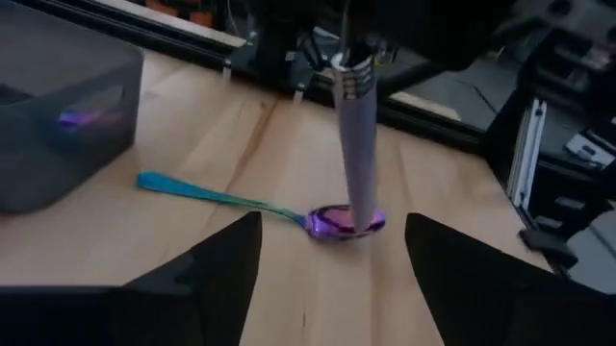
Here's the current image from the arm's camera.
* **jaw alignment to the dark grey bin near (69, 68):** left 23.0cm, up 5.2cm
* **camera range to the dark grey bin:** 28.1cm
* **the teal handle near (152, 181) lateral displacement from the fingertips:** left 13.6cm
